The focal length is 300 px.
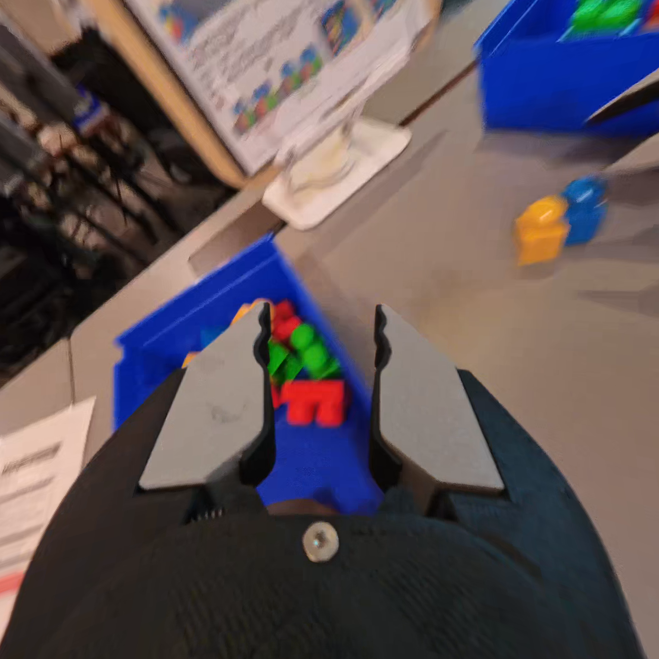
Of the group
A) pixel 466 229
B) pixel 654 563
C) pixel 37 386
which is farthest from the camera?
pixel 37 386

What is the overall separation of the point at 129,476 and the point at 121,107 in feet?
6.036

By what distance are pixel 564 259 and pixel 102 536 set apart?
38.0 cm

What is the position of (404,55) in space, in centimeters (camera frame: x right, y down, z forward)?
(8.5, -31.5, 35.0)

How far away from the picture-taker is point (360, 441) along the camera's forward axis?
284 millimetres

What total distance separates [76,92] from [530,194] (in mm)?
1605

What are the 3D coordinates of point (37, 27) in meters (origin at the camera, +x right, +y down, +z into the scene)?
(-3.765, -3.876, 3.816)

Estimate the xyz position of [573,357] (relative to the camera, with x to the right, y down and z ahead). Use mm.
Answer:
(205, 24, 257)

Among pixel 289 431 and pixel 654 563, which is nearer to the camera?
pixel 654 563

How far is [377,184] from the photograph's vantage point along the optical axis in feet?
1.475

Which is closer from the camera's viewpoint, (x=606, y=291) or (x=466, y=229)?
(x=606, y=291)

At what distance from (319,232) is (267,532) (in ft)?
1.422

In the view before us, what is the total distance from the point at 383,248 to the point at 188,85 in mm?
259

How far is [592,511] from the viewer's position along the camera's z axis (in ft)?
0.689

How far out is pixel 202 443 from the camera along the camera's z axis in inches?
2.72

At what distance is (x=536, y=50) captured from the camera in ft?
1.033

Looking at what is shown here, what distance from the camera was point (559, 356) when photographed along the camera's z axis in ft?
0.858

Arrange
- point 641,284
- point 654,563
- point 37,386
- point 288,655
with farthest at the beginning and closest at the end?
1. point 37,386
2. point 641,284
3. point 654,563
4. point 288,655

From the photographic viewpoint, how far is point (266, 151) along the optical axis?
1.103 feet

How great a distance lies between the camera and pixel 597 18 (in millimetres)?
336

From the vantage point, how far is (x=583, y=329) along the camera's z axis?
26.5 cm

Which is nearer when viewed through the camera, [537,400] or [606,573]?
[606,573]

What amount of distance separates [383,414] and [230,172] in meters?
0.342
